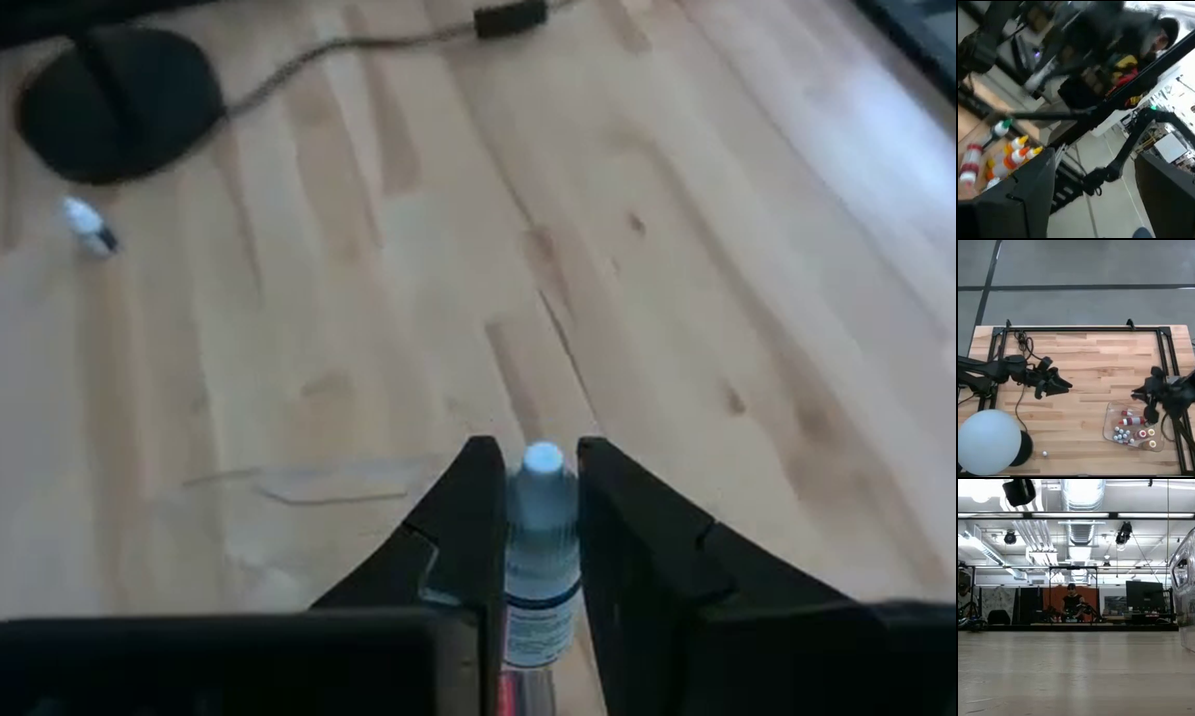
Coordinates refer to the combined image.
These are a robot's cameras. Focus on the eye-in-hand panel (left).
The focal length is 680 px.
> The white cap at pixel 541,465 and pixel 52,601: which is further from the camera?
pixel 52,601
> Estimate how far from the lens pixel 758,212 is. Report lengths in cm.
around 47.1 centimeters
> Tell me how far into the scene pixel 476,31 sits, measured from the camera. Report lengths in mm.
around 566 millimeters
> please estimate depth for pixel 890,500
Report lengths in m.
around 0.370 meters
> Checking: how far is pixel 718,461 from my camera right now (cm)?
around 38.6 centimeters
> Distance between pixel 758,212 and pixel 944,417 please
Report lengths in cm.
around 17.8 centimeters
